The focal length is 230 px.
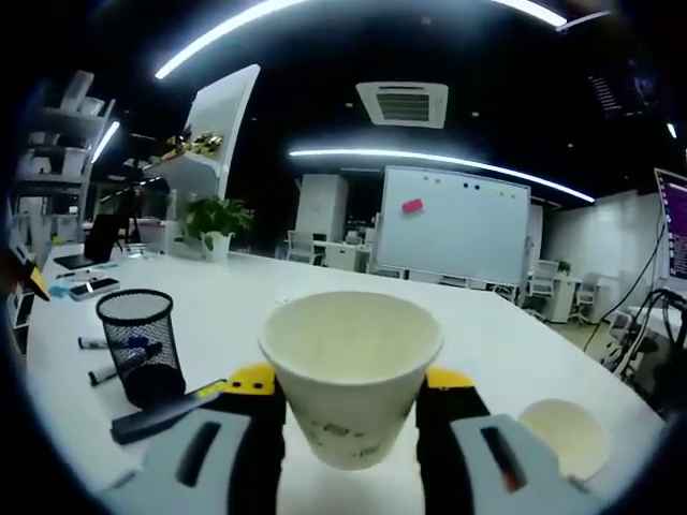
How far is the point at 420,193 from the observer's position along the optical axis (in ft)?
3.944

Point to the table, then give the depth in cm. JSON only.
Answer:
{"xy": [505, 343], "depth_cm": 36.1}

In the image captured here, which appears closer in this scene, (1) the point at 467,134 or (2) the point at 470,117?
(2) the point at 470,117

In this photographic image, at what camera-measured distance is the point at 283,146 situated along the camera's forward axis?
4.004 m

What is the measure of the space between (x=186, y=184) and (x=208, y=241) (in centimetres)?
80.4

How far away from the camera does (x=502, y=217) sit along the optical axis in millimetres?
1056

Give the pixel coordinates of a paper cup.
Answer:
[351,370]

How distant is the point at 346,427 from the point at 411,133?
12.286ft

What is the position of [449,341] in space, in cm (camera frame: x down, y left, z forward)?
(15.9, -18.1, 38.1)

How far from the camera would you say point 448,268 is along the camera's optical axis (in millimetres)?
1169

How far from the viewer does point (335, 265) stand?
3.326 m

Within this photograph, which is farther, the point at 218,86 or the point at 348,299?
the point at 218,86

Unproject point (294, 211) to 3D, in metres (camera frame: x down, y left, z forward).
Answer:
(-1.230, 1.573, 5.854)

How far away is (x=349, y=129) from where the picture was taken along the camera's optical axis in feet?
10.616

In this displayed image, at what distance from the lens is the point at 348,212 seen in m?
6.187

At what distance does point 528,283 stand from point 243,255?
12.212ft

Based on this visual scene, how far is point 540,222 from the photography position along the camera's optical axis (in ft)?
14.180

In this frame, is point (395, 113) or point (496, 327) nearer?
point (496, 327)

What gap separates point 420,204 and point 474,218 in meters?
0.323
